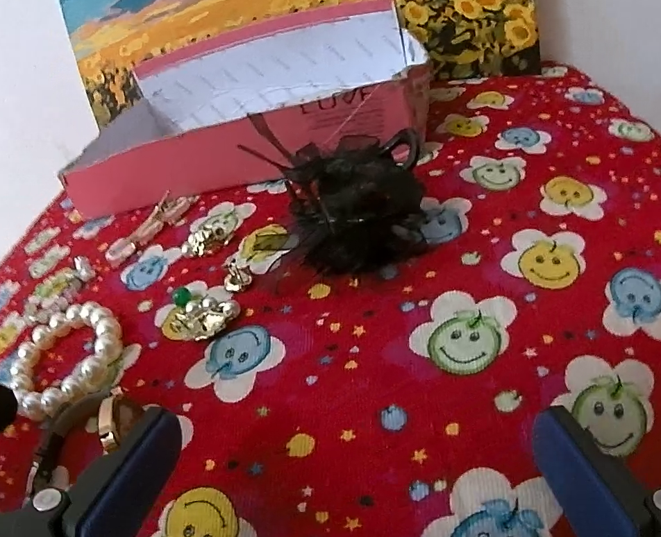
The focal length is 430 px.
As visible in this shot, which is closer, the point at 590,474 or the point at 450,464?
the point at 590,474

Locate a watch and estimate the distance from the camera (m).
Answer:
(110, 420), 0.122 m

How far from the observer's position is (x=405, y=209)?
6.77 inches

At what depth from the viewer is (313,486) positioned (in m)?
0.113

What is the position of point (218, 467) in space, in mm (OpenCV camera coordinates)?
(-37, 65, 125)

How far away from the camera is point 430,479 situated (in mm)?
106

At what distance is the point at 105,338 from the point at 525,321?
18.1cm

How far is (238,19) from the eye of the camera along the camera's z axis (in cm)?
35.8

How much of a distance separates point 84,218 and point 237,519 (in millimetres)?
292

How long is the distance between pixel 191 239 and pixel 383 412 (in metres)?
0.154

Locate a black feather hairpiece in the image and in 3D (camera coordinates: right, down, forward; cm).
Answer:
(360,214), at (1.2, -2.1, 16.5)

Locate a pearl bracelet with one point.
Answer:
(69, 354)

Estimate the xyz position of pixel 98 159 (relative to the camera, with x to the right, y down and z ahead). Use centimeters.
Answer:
(-20.9, -10.0, 33.5)

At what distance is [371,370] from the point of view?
14.3 cm

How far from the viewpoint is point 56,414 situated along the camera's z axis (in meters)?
0.151

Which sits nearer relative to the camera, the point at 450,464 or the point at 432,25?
the point at 450,464

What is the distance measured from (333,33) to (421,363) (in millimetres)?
315

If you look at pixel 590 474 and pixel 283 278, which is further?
pixel 283 278

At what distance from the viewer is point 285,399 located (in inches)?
5.58

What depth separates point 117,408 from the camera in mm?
130
